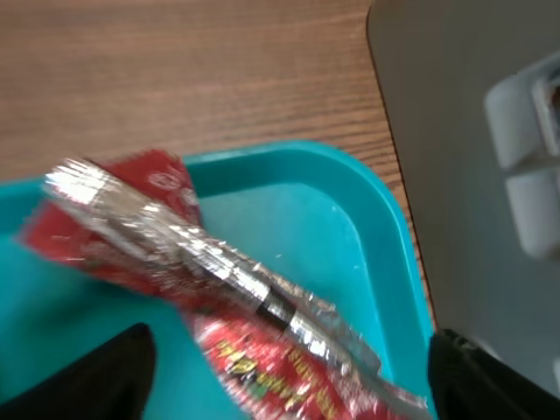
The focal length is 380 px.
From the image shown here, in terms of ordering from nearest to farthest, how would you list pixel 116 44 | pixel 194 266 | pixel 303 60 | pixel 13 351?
pixel 194 266 < pixel 13 351 < pixel 116 44 < pixel 303 60

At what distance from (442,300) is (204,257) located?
0.115 meters

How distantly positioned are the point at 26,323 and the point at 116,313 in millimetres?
28

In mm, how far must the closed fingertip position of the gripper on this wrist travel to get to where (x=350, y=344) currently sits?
34

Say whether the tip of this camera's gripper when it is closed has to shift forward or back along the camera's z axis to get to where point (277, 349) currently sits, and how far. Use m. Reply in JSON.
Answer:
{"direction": "forward", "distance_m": 0.026}

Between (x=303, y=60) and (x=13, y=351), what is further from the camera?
(x=303, y=60)

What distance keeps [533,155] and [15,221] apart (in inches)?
6.85

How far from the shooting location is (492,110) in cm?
12.8

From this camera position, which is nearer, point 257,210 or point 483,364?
point 483,364

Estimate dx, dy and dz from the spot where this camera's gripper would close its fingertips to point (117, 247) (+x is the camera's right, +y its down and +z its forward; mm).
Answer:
(-48, -23, 12)

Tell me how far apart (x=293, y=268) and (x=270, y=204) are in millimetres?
29

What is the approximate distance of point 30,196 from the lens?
126 millimetres

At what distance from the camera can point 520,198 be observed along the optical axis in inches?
4.93

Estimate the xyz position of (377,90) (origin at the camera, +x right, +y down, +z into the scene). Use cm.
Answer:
(4.8, -5.9, 18.4)

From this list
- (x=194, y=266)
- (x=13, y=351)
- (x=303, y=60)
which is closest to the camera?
(x=194, y=266)

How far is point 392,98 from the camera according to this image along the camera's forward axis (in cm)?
17.5

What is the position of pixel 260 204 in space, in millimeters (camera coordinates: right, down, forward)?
(-8, -2, 159)

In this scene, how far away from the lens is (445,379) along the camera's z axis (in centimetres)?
8.4

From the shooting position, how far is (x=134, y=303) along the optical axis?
0.463ft

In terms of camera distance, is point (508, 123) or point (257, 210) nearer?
point (508, 123)

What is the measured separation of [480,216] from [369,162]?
0.184 feet

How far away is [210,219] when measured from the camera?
0.153 m

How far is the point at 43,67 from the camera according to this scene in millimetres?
145

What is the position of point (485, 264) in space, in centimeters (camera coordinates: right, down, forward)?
(8.0, 2.1, 14.3)

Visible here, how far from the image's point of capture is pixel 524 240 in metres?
0.127

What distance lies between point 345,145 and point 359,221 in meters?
0.037

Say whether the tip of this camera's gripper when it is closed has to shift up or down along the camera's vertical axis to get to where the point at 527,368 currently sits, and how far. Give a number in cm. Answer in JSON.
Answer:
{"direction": "down", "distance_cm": 2.4}
